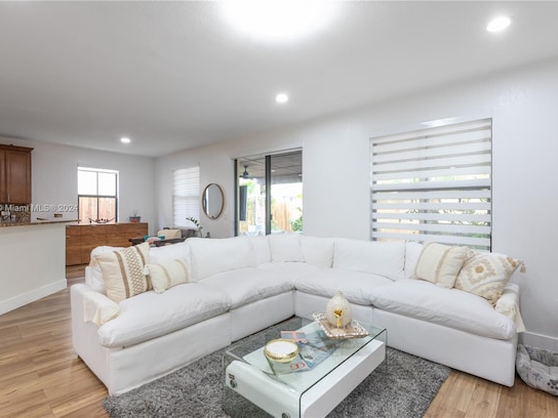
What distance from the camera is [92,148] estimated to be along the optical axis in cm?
624

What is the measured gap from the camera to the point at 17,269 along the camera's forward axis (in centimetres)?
354

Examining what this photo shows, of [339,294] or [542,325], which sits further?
[542,325]

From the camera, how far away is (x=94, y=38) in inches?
87.2

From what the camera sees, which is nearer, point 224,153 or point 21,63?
point 21,63

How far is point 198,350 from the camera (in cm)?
231

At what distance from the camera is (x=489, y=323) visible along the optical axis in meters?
2.06

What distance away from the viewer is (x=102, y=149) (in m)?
6.35

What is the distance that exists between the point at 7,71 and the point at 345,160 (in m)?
3.75

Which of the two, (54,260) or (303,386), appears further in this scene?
(54,260)

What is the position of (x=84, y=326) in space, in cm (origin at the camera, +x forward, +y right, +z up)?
(221, -151, -91)

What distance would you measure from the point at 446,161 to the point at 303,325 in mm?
2367

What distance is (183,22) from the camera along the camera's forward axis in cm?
203

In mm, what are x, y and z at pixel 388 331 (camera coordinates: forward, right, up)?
(2574, 968, -1089)

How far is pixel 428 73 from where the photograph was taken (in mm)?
2855

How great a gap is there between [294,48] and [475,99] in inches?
78.1

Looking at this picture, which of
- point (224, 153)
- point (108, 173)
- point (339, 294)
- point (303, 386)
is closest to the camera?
point (303, 386)

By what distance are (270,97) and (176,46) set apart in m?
1.35

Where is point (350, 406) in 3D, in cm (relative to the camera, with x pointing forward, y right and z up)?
(183, 45, -125)

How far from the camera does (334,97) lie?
3483 mm

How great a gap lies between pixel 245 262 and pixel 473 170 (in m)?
2.71

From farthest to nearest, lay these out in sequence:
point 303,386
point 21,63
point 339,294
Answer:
point 21,63
point 339,294
point 303,386

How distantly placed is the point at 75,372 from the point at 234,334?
1227mm
